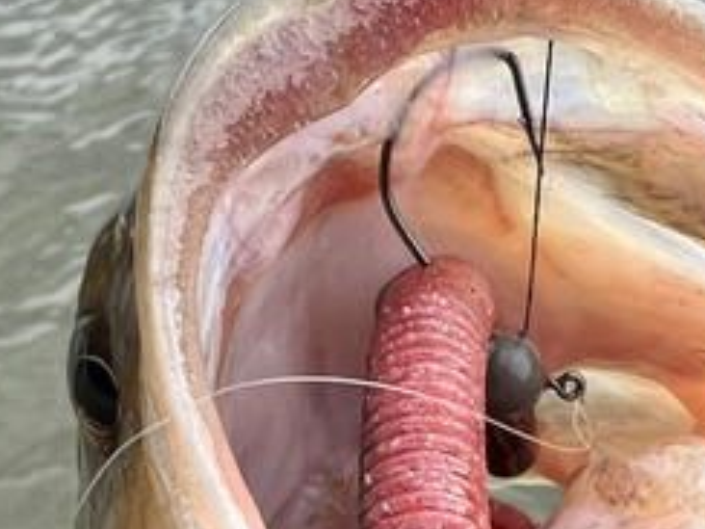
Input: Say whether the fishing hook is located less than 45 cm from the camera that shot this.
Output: Yes.
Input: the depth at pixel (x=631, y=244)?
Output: Approximately 20.6 cm.
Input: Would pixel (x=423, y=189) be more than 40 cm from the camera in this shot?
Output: No.
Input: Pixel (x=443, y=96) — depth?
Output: Approximately 19.1 cm.
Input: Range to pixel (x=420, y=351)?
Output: Approximately 18.6 cm.
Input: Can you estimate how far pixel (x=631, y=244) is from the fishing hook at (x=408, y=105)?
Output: Approximately 2.7 cm.
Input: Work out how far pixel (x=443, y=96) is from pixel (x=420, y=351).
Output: Approximately 2.2 cm.
